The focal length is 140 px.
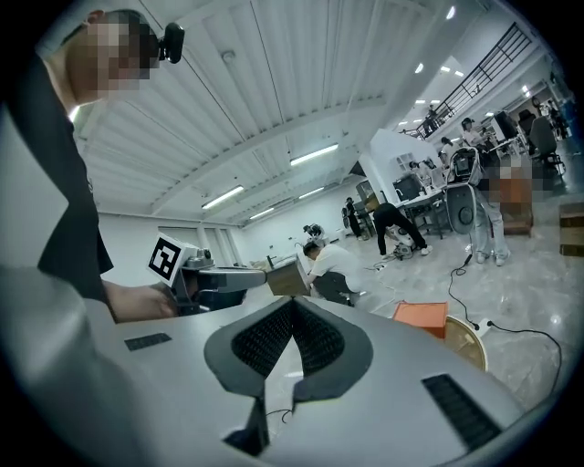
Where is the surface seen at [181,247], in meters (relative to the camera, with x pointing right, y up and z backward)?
(-0.162, -0.027, -0.167)

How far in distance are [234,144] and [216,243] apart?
13.161ft

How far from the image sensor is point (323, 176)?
15.700 feet

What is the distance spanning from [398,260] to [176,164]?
420.9 centimetres

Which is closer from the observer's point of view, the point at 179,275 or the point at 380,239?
the point at 179,275

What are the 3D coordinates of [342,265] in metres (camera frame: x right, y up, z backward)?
(0.590, -0.436, -1.543)

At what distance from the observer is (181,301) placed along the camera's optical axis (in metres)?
0.154

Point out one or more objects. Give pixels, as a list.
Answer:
- orange box (421, 317)

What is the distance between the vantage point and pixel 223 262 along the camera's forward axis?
4.909m

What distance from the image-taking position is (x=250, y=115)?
166.6 cm

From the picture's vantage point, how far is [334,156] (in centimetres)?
384.4

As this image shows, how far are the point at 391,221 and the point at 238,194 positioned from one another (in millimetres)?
4089

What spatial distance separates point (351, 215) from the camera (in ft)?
14.477

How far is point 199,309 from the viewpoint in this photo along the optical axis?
0.545ft

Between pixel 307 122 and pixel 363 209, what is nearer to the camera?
pixel 307 122

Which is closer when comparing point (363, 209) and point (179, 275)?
point (179, 275)

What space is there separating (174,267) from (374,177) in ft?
16.943

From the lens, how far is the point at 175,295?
15.1 centimetres
